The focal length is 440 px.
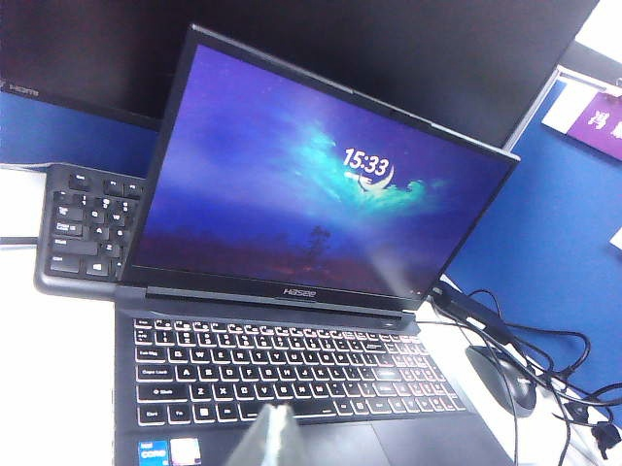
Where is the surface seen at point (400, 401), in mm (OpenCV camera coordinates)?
(81, 166, 438)

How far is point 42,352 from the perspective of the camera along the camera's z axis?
0.34 m

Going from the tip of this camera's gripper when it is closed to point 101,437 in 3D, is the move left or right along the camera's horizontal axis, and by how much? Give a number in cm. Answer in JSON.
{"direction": "left", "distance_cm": 13.9}

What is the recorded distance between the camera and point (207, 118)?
1.111ft

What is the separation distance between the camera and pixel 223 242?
1.341 feet

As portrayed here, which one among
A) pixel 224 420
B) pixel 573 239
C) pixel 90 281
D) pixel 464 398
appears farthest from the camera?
pixel 573 239

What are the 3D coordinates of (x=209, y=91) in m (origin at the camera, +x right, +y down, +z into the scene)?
(-0.081, -0.106, 0.328)

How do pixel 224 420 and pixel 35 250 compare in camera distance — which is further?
pixel 35 250

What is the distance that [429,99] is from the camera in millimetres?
555

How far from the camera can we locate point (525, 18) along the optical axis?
0.54 m

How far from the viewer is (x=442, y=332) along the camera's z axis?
61.5 centimetres

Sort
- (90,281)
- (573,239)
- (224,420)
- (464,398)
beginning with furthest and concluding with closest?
1. (573,239)
2. (464,398)
3. (90,281)
4. (224,420)

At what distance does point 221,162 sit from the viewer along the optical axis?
1.190 ft

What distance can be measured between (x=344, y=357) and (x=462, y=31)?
39.3 cm

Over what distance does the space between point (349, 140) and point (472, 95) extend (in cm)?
26.9

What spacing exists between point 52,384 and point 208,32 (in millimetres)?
274

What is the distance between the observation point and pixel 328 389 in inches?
16.08

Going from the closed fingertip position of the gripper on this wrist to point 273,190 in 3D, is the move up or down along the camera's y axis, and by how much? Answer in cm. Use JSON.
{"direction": "up", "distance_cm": 7.7}

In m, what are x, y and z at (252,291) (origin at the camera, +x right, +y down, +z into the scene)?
(-0.069, 0.060, 0.456)

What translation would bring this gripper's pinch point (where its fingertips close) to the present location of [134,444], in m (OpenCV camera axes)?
(-0.112, 0.101, 0.197)

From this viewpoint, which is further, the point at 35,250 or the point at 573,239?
the point at 573,239

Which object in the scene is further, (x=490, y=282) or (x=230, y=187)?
(x=490, y=282)

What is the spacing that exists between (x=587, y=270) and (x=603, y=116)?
25.1cm

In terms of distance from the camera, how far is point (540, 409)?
55.7 centimetres

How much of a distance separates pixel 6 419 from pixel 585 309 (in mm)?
773

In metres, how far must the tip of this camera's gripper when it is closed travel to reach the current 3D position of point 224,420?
0.27

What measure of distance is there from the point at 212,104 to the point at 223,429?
0.24 m
